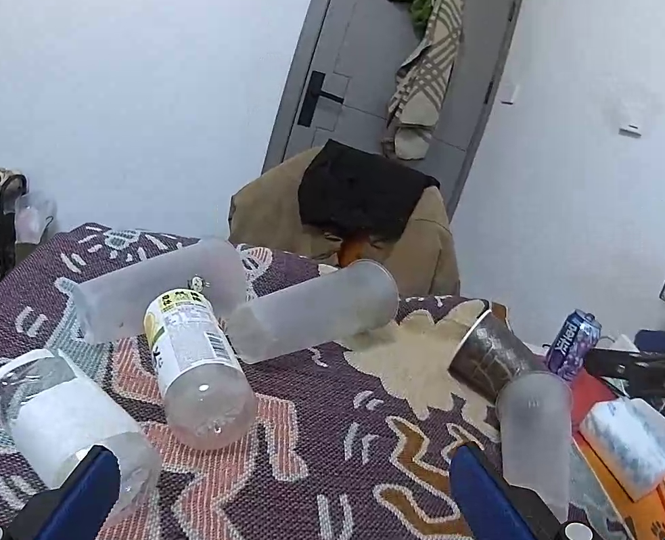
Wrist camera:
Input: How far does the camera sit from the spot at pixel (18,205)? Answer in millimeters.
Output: about 1384 millimeters
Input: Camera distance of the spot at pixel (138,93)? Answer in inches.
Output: about 57.7 inches
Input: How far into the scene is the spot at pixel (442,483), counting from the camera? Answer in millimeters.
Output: about 310 millimeters
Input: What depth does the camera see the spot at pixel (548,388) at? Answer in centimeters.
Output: about 36.2 centimeters
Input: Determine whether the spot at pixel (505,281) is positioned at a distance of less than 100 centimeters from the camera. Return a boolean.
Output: false
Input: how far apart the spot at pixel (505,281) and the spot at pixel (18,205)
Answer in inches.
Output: about 79.0 inches
